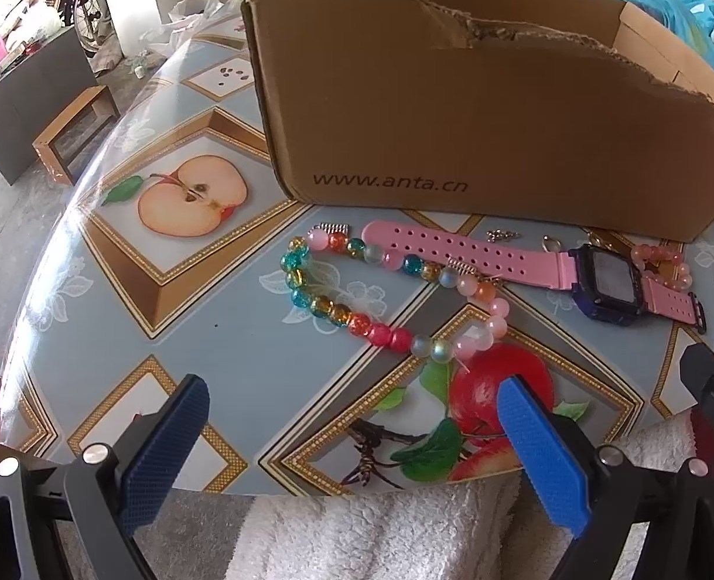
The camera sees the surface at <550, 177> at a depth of 15.7 centimetres.
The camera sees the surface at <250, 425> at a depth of 13.6 centimetres.
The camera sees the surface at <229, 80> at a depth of 25.7 centimetres.
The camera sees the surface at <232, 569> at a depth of 15.5 centimetres.
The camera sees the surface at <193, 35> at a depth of 32.9 centimetres.
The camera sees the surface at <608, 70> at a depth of 9.6 centimetres.
